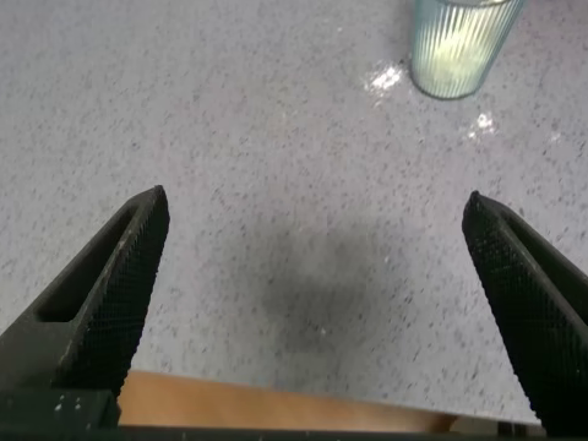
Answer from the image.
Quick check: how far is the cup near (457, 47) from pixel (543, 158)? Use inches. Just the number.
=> 4.7
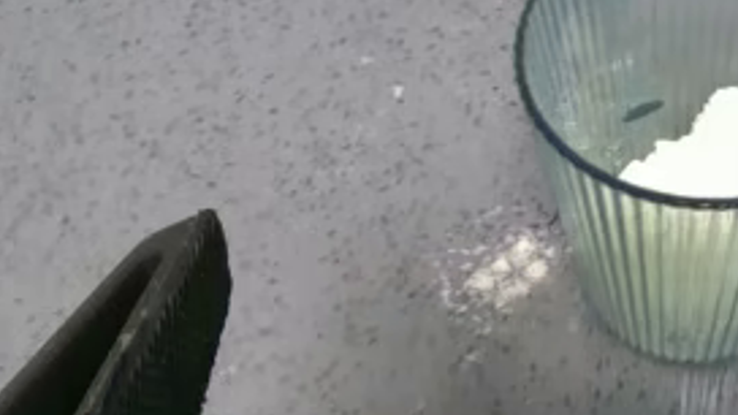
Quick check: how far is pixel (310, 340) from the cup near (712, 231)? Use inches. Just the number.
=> 6.2
